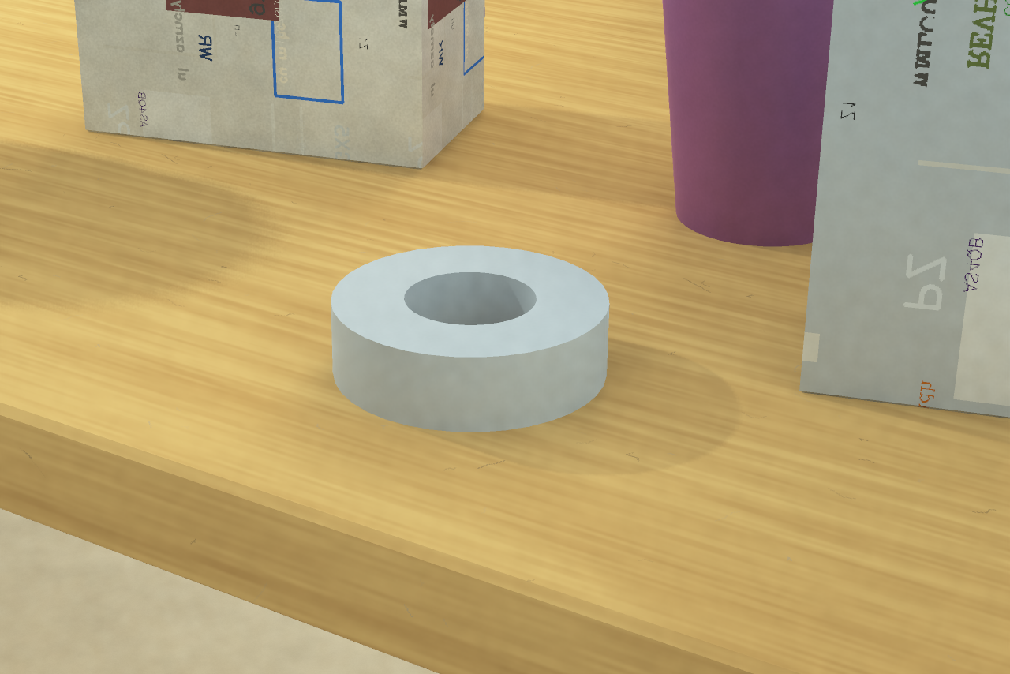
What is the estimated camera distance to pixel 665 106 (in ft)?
2.126

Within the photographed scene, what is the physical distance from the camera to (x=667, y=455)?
16.33 inches

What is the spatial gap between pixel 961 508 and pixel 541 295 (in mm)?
113

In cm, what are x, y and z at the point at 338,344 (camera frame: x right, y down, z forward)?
(-3.9, 0.2, 43.7)

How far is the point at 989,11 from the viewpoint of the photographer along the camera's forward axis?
0.396m

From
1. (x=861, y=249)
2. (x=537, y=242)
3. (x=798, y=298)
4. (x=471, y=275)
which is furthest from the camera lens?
(x=537, y=242)

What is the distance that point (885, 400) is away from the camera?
1.440 feet

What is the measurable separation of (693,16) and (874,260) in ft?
0.370

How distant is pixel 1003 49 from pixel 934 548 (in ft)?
0.357

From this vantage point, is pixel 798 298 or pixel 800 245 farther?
pixel 800 245

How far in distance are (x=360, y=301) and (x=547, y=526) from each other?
87 mm

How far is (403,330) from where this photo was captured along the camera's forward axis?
1.407 ft

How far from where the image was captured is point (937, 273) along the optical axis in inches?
16.65

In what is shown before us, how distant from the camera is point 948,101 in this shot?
406 millimetres

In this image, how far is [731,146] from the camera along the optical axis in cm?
51.7

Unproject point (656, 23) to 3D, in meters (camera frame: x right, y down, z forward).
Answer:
(0.061, -0.127, 0.749)

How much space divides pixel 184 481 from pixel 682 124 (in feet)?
0.639

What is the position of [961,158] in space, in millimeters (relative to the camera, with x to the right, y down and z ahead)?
(101, -40, 411)

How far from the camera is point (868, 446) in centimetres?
42.0

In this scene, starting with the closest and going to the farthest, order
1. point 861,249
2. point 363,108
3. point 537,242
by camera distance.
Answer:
point 861,249 < point 537,242 < point 363,108

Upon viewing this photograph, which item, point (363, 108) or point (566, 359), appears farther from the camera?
point (363, 108)

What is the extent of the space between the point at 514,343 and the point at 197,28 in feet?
0.712

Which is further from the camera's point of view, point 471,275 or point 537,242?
point 537,242
